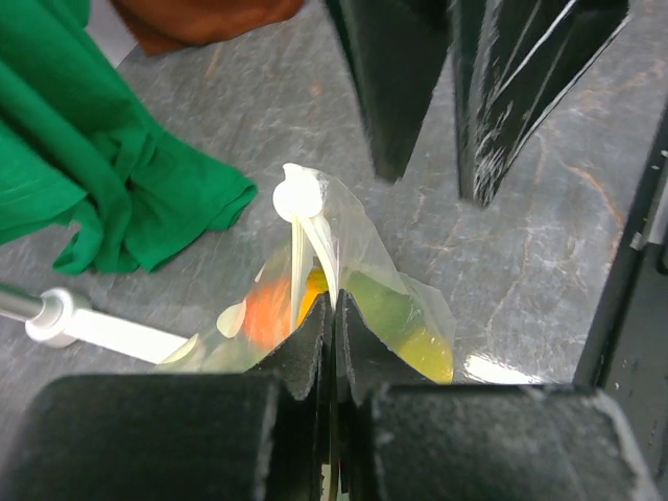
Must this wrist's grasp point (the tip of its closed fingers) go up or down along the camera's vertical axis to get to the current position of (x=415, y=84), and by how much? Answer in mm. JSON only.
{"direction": "up", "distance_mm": 92}

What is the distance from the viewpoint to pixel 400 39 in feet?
0.545

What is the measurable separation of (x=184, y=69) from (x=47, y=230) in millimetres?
286

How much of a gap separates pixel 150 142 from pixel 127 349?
24.5cm

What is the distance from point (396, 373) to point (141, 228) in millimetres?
431

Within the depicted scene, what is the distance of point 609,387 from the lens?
0.317 meters

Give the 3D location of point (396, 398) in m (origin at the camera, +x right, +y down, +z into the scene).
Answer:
(0.005, 0.012, 0.033)

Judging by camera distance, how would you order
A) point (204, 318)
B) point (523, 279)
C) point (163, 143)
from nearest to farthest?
point (523, 279) < point (204, 318) < point (163, 143)

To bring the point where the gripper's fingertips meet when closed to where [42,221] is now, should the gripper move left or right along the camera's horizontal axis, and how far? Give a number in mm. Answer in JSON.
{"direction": "left", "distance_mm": 161}

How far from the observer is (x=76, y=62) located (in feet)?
1.243

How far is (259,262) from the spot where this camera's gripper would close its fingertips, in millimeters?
290

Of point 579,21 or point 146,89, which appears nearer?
point 579,21

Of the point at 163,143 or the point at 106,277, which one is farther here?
the point at 163,143

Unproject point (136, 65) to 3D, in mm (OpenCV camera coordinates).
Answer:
(-308, -282, 611)

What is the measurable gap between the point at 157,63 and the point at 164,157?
0.209 meters

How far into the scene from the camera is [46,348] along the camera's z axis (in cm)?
43.6

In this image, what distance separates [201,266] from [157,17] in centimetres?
36.5

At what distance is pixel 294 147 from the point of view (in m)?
0.482

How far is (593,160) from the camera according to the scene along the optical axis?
399 millimetres

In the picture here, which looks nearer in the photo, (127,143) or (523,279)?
(523,279)

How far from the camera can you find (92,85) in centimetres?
40.4

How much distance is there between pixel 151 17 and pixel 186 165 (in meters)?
0.238

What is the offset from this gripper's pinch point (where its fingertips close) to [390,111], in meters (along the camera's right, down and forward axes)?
(0.023, -0.079, 0.025)

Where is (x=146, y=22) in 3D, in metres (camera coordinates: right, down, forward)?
(-0.263, -0.312, 0.549)

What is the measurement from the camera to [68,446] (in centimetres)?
3.1

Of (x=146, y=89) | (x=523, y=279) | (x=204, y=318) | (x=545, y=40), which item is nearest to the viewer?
(x=545, y=40)

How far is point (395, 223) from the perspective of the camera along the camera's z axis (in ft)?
1.360
